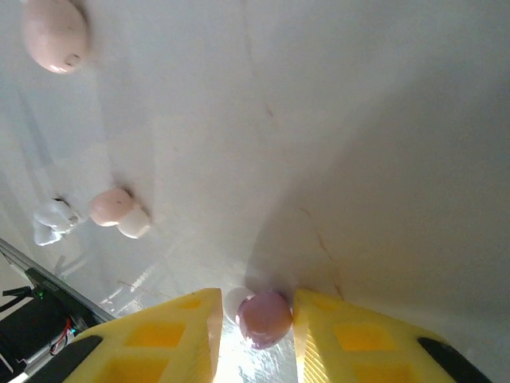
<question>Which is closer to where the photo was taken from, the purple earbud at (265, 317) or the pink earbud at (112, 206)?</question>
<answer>The purple earbud.</answer>
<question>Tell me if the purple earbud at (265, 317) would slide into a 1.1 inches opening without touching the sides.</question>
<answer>Yes.</answer>
